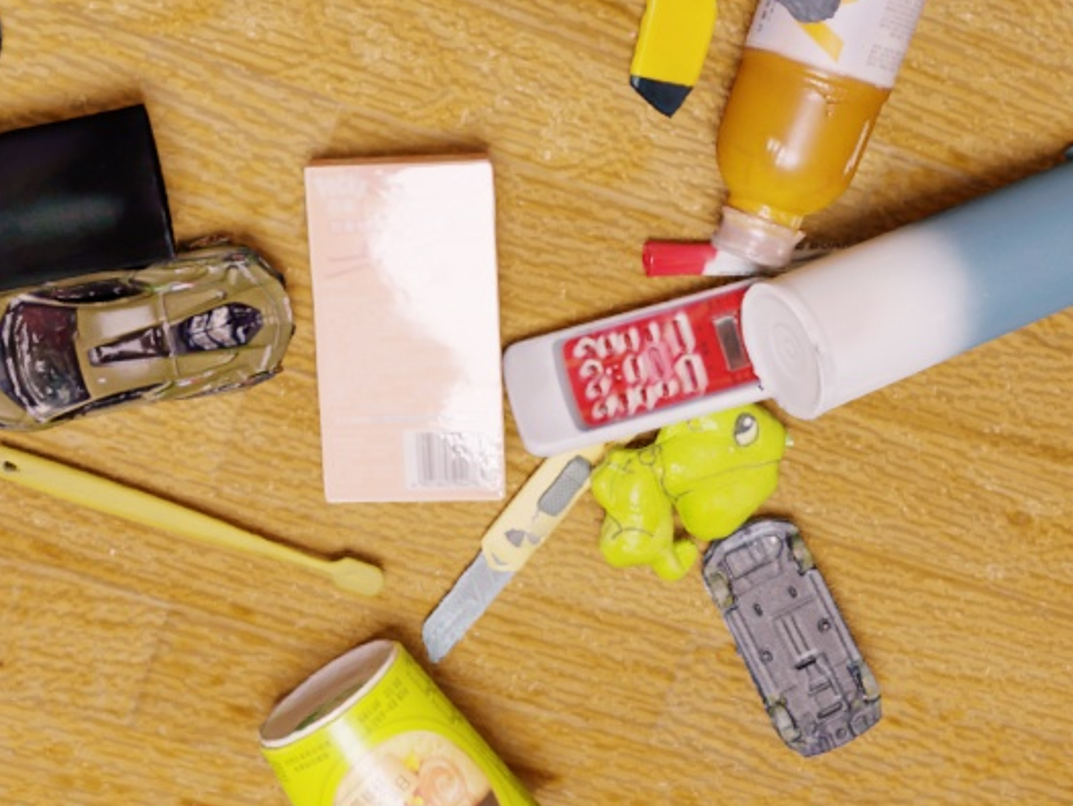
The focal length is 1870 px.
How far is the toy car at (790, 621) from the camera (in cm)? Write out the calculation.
Edge pixels: (737, 529), (844, 744)
Physical size ≈ 11.7 cm
Apparent size = sqrt((844 - 737)^2 + (744 - 529)^2) = 240 px
Distance = focal length * physical size / apparent size = 1870 * 11.7 / 240 = 91.2 cm
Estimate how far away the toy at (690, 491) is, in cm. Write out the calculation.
Edge pixels: (601, 521), (790, 441)
Physical size ≈ 9.7 cm
Apparent size = sqrt((790 - 601)^2 + (521 - 441)^2) = 205 px
Distance = focal length * physical size / apparent size = 1870 * 9.7 / 205 = 88.5 cm
